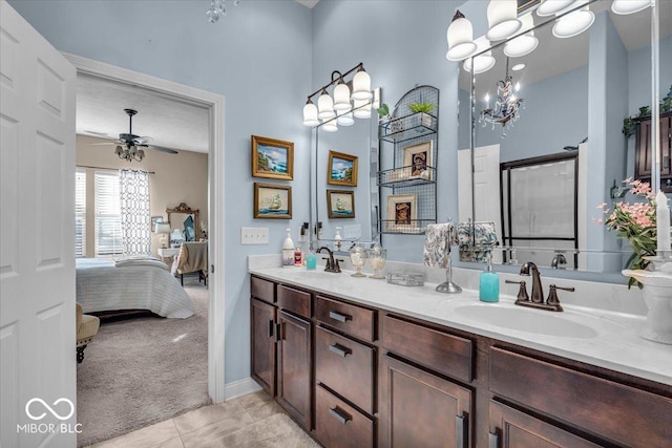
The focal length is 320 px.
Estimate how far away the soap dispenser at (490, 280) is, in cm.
133.8
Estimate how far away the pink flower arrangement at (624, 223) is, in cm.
103.7
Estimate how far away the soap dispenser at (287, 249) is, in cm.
245.8
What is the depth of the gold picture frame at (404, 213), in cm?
198.3
